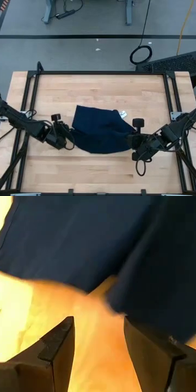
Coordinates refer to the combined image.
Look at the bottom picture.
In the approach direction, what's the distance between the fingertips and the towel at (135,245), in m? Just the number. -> 0.057
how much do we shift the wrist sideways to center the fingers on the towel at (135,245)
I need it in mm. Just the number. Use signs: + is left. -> -34
